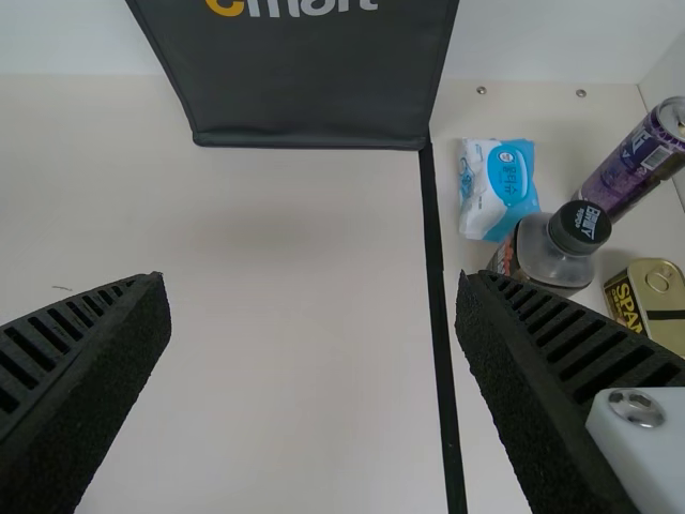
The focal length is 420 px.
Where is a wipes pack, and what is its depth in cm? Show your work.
Location: (498, 186)
Opposite edges: (458, 191), (536, 191)
Size in the image = 536 - 458 = 78 px
Real size ~ 8.8 cm
Distance from the camera = focal length * real size / size in the image = 420 * 8.8 / 78 = 47.4 cm
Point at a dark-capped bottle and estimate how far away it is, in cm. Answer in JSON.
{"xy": [552, 252], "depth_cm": 33.3}
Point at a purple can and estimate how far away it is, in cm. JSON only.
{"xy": [634, 162], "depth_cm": 41.1}
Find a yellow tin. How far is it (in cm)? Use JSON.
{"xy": [650, 300], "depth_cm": 41.8}
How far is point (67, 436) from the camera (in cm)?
6.9
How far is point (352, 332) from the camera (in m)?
0.443
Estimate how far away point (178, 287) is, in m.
0.462
